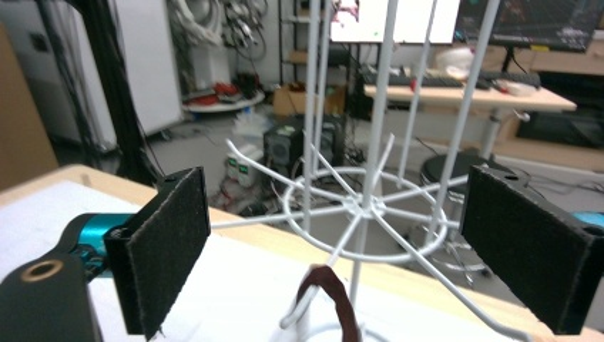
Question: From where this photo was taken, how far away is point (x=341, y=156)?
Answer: Maybe 195.9 cm.

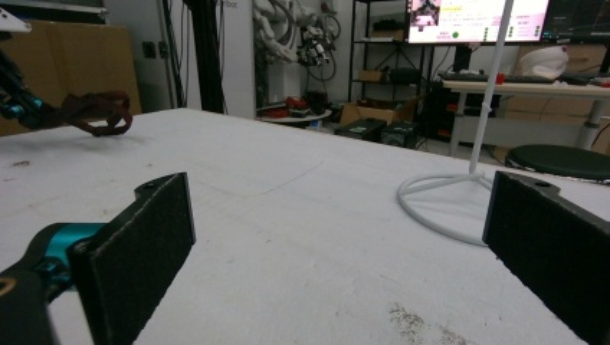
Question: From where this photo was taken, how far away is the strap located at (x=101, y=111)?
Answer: Maybe 40.6 cm.

